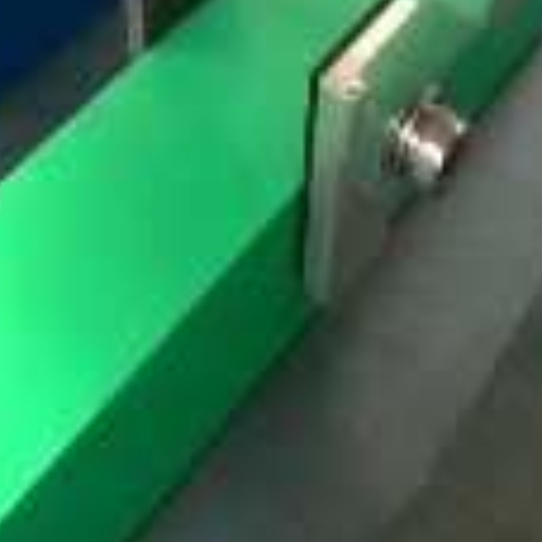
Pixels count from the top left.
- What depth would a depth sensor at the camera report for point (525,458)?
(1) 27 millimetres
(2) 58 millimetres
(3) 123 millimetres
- (3)
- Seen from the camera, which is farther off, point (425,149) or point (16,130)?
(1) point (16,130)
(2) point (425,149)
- (1)
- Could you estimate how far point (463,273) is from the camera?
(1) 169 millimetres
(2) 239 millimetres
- (1)
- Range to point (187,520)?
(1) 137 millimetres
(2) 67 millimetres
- (1)
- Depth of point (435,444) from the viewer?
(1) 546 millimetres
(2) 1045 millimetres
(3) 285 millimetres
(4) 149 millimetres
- (4)
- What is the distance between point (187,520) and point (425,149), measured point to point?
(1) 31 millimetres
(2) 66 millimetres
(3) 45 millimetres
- (2)
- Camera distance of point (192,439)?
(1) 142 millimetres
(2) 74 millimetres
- (1)
